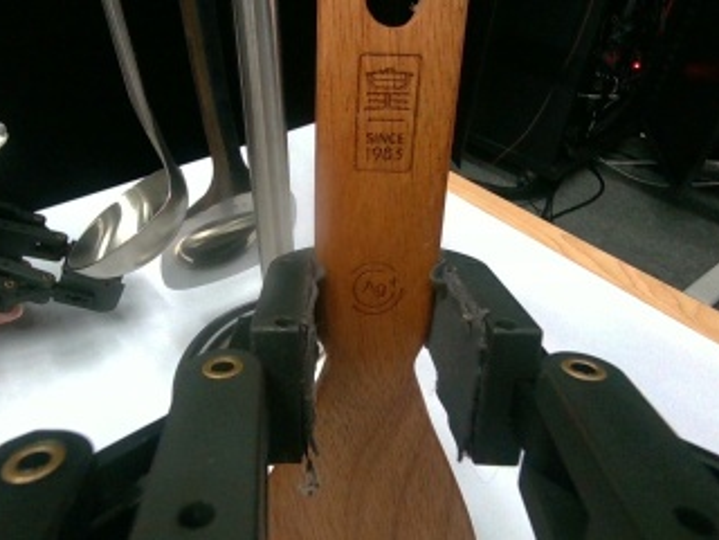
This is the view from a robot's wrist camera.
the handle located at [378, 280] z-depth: 10 centimeters
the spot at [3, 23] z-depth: 95 centimeters
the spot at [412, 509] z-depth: 10 centimeters
